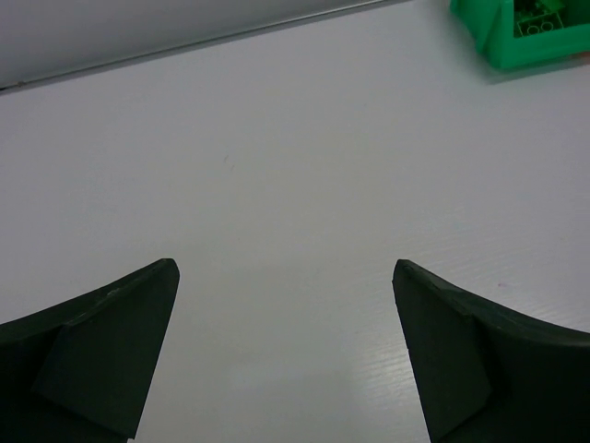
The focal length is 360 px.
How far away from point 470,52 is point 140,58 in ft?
1.54

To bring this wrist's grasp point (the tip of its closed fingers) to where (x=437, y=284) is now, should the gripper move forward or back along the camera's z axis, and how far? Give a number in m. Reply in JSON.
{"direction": "back", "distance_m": 0.041}

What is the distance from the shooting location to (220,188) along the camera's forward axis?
40.9 centimetres

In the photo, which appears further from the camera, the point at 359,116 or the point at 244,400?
the point at 359,116

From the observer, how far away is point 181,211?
1.305 feet

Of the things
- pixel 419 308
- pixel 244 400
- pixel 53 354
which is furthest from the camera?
pixel 244 400

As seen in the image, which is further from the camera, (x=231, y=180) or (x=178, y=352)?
(x=231, y=180)

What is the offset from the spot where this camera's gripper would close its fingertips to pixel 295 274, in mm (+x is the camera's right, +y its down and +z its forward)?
(7, 38, 198)

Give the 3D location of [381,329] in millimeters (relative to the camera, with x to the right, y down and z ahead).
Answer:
(75, 96, 313)

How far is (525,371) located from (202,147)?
0.42 metres

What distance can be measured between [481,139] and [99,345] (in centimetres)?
42.5

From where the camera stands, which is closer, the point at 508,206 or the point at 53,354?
the point at 53,354

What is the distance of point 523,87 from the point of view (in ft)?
1.44

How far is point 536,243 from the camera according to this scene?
337 mm

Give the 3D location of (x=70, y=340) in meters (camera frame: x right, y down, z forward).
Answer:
(-0.051, 0.028, 0.083)

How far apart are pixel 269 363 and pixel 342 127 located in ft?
0.91

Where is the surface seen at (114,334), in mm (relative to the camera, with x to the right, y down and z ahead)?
(-51, 33, 101)

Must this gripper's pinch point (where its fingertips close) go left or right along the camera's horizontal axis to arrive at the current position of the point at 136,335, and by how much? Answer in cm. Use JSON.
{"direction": "left", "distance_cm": 4.4}

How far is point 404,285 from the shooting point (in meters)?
0.14

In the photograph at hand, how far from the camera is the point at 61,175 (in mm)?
439

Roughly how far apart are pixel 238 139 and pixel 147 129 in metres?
0.12

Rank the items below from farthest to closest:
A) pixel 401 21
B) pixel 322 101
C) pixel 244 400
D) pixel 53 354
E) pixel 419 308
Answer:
pixel 401 21, pixel 322 101, pixel 244 400, pixel 419 308, pixel 53 354

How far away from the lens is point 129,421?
0.11 metres

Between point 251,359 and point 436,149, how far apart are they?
11.58 inches

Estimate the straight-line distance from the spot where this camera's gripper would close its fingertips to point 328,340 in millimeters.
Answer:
189

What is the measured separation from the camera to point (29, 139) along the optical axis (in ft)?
1.56

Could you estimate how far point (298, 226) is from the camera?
14.76 inches
